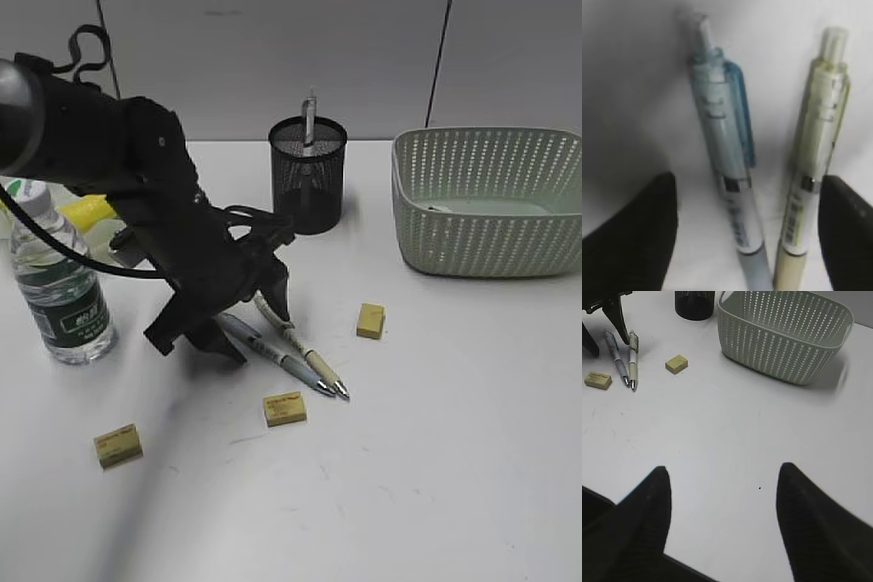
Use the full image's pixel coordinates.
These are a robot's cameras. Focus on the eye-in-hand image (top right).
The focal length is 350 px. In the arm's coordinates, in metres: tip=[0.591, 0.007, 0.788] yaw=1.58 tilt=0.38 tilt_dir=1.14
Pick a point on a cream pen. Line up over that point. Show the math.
Cream pen: at (816, 155)
Spot straight below the gripper: (744, 194)
Error right in the picture ≈ 0.027 m
Error up in the picture ≈ 0.011 m
Picture right, in the arm's axes = (cos(yaw), sin(yaw)) = (cos(1.58), sin(1.58)) = (-0.009, 1.000)
Picture up, in the arm's axes = (-sin(yaw), cos(yaw)) = (-1.000, -0.009)
Move = error right · picture right + error up · picture up = 0.027 · (-0.009, 1.000) + 0.011 · (-1.000, -0.009) = (-0.011, 0.027) m
Goal = tip + move = (0.591, 0.007) + (-0.011, 0.027) = (0.580, 0.034) m
Distance to move = √((-0.011)² + 0.027²) = 0.029 m
Lined up before the move (within 0.02 m)? 0.029 ≥ 0.02, so no
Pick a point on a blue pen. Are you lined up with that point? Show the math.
Blue pen: at (725, 162)
Spot straight below the gripper: (744, 194)
Error right in the picture ≈ -0.006 m
Error up in the picture ≈ 0.014 m
Picture right, in the arm's axes = (cos(yaw), sin(yaw)) = (cos(1.58), sin(1.58)) = (-0.009, 1.000)
Picture up, in the arm's axes = (-sin(yaw), cos(yaw)) = (-1.000, -0.009)
Move = error right · picture right + error up · picture up = -0.006 · (-0.009, 1.000) + 0.014 · (-1.000, -0.009) = (-0.014, -0.006) m
Goal = tip + move = (0.591, 0.007) + (-0.014, -0.006) = (0.577, 0.001) m
Distance to move = √((-0.014)² + (-0.006)²) = 0.015 m
Lined up (within 0.02 m)? 0.015 < 0.02, so yes
